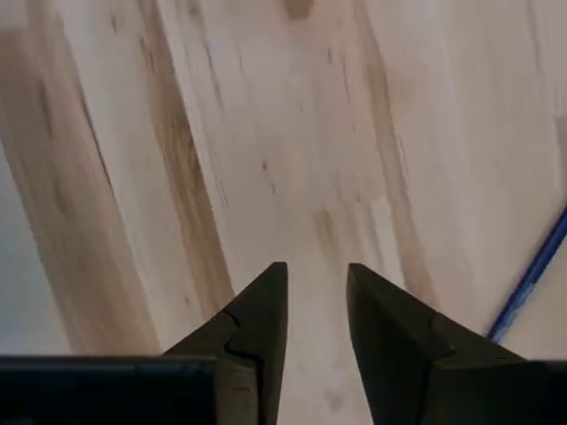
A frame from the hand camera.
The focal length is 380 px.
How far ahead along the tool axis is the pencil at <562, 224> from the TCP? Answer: 92 millimetres
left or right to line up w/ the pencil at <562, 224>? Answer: right
